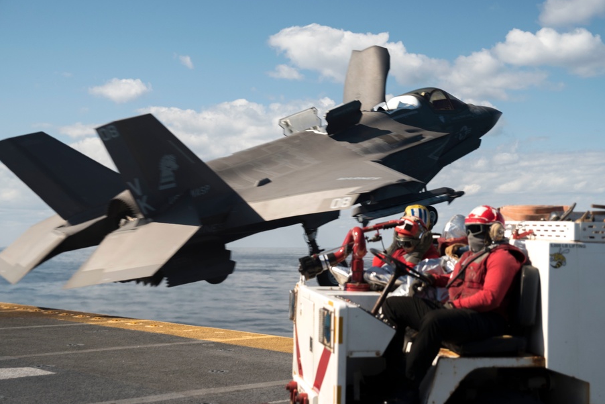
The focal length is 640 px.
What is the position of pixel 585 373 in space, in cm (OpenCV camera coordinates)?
(204, 123, 454)

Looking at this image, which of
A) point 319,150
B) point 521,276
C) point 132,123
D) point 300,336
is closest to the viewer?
point 521,276

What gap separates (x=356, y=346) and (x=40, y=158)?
16143mm

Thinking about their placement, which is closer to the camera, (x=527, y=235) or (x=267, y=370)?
(x=527, y=235)

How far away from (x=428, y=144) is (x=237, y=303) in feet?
30.5

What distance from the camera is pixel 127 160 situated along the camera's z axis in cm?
1533

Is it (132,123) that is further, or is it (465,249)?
(132,123)

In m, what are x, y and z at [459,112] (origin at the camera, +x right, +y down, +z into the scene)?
(5.24, -2.99, 21.22)

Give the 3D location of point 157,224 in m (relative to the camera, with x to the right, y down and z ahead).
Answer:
(-3.38, 0.52, 14.95)

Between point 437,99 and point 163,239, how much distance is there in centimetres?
1129

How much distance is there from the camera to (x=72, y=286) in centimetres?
1274

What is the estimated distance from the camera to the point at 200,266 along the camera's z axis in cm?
1632

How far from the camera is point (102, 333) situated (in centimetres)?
1252

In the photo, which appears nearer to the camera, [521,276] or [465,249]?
[521,276]

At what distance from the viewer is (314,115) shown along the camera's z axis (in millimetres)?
21021

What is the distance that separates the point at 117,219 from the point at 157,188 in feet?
6.07

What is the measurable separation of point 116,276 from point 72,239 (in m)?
4.78

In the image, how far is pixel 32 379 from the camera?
8429mm

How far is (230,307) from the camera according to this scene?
22801 millimetres

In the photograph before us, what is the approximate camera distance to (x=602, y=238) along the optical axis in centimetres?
461

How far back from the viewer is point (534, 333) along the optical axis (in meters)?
4.73

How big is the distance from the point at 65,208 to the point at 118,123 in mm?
4545

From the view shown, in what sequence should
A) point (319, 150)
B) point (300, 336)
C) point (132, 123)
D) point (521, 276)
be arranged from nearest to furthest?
point (521, 276) < point (300, 336) < point (132, 123) < point (319, 150)
